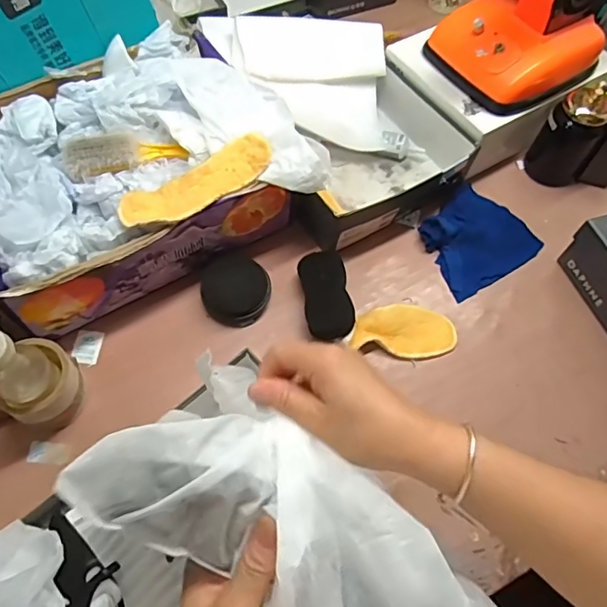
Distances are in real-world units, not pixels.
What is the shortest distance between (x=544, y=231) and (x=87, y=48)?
715mm

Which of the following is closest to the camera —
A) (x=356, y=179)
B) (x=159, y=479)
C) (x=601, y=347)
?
(x=159, y=479)

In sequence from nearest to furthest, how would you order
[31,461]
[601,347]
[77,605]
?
[77,605] → [31,461] → [601,347]

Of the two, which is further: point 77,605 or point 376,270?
point 376,270

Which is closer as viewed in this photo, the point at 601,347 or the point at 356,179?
the point at 601,347

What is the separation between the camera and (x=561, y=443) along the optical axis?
0.67m

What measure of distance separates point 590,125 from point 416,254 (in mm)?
299

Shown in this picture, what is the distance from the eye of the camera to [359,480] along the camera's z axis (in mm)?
335

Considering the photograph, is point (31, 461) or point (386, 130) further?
point (386, 130)

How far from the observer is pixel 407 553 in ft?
1.04

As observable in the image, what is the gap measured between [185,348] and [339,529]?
0.43 m

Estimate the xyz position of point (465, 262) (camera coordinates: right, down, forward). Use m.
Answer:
(0.229, -0.060, 0.769)

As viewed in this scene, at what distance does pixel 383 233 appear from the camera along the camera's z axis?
78.9 centimetres

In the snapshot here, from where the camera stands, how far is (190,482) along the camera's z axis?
304 mm

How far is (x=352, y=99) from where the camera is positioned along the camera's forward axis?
84.4 cm

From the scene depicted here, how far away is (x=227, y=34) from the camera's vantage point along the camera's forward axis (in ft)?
2.65

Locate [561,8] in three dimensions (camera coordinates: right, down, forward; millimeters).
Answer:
(342, -393, 706)

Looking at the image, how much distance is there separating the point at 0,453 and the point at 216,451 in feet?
1.47

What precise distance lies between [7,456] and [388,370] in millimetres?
481

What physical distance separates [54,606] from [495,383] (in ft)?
1.75

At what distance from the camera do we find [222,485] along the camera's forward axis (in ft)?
1.01

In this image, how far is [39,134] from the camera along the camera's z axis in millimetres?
669

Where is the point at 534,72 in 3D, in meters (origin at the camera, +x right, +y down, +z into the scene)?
(0.324, -0.326, 0.752)
